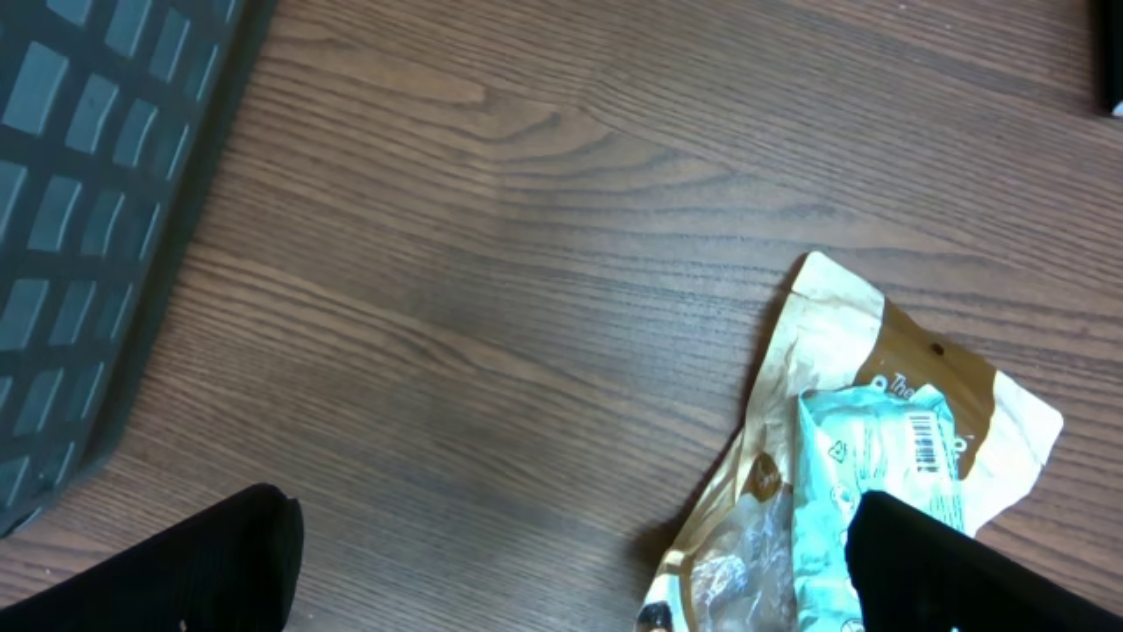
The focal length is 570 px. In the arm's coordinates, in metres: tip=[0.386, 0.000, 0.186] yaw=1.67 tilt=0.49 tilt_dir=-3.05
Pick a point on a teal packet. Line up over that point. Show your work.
Teal packet: at (874, 445)
Going straight down, the gripper lands at: (559, 397)
Gap right in the image ~ 0.131 m
Gap up in the image ~ -0.014 m
Image right, in the arm's axes = (cos(yaw), sin(yaw)) = (cos(1.67), sin(1.67)) = (-0.099, 0.995)
Image up, in the arm's axes = (-sin(yaw), cos(yaw)) = (-0.995, -0.099)
Move = gap right * image right + gap up * image up = 0.131 * (-0.099, 0.995) + (-0.014) * (-0.995, -0.099) = (0.001, 0.132) m
Goal = tip + move = (0.386, 0.000) + (0.001, 0.132) = (0.387, 0.132) m
Length of the move = sqrt(0.001**2 + 0.132**2) = 0.132 m
Lined up already (within 0.02 m)? 0.132 >= 0.02, so no
